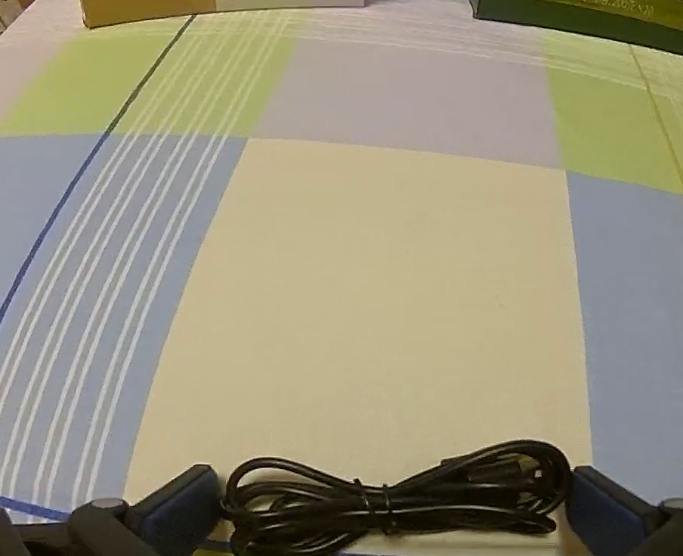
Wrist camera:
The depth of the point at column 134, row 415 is 17 cm.
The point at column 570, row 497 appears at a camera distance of 13 cm.
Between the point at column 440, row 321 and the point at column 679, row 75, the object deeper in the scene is the point at column 679, row 75.
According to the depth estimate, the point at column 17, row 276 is 20 cm from the camera.
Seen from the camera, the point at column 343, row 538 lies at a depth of 14 cm.
